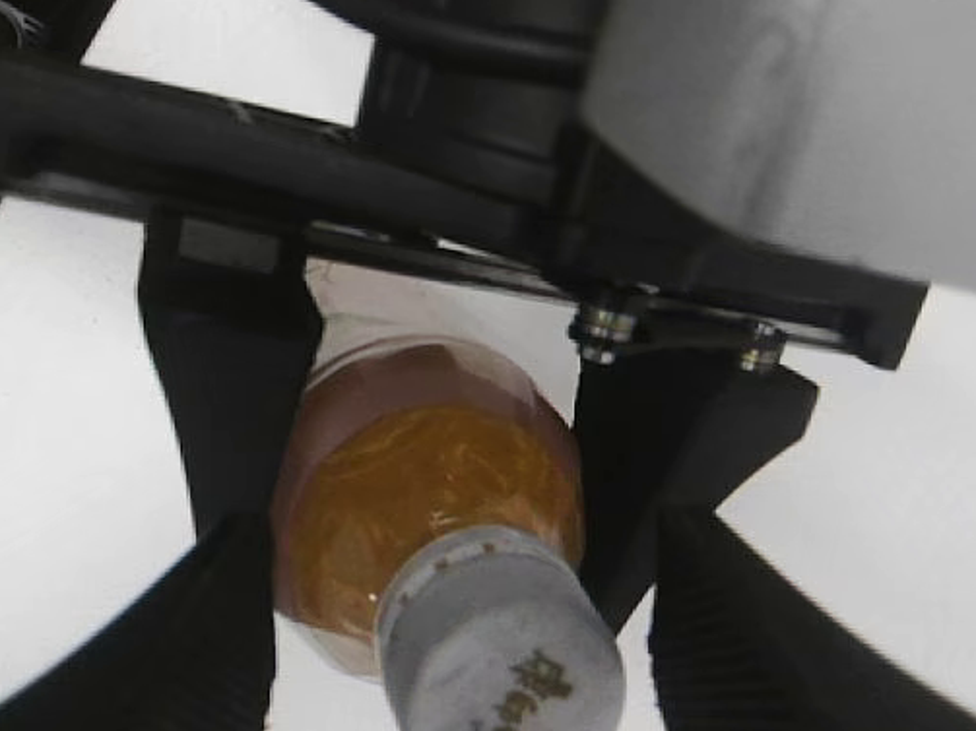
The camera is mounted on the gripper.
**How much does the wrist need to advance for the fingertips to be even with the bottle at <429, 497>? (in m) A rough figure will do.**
0.02 m more.

